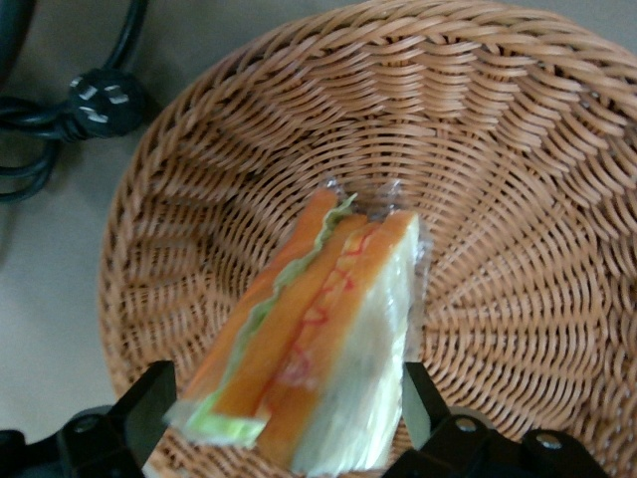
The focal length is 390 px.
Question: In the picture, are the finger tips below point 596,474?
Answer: No.

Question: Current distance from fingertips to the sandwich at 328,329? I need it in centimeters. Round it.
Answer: Around 5 centimeters.

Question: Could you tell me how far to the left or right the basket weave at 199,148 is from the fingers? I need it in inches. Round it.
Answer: 2 inches to the left.

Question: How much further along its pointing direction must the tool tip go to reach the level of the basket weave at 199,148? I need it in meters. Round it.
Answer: Around 0.03 meters.

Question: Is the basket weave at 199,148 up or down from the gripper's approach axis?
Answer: Up.

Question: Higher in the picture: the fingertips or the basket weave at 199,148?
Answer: The basket weave at 199,148.

